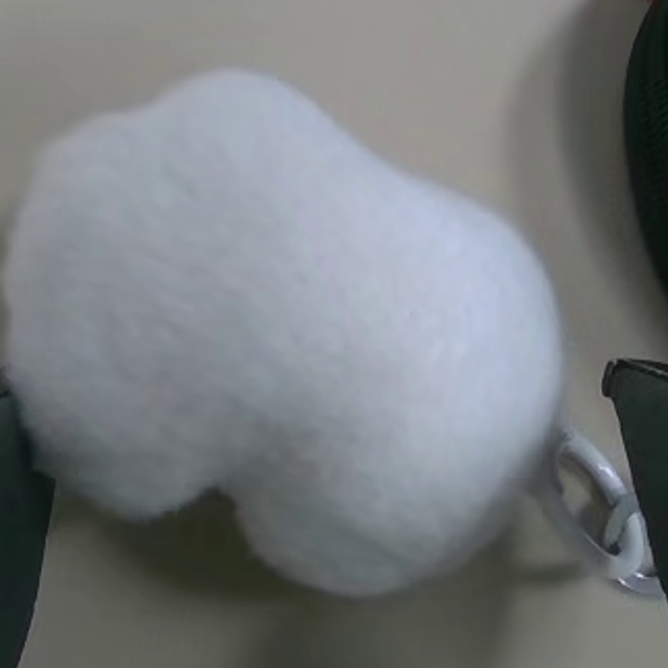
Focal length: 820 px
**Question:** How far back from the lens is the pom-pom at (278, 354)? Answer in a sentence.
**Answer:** In camera coordinates, the pom-pom at (278, 354) has a depth of 7.7 centimetres.

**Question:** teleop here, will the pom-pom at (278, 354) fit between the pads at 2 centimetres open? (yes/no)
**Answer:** no

